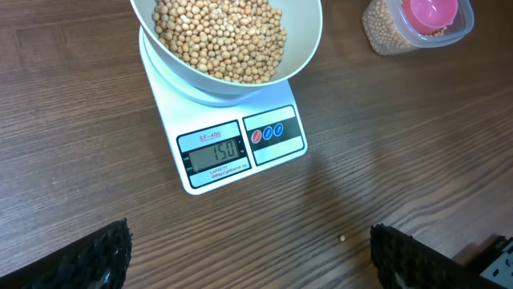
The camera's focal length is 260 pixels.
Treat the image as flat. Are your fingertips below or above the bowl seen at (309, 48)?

The fingertips appear below the bowl seen at (309, 48) in the image.

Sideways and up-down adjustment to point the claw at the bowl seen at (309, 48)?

The in-plane displacement between the gripper axis and the bowl seen at (309, 48) amounts to 47 mm to the right and 47 mm up.

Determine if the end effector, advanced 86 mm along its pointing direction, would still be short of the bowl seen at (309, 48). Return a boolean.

true

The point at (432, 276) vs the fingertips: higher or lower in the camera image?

In the camera image, the point at (432, 276) appears lower than the fingertips.

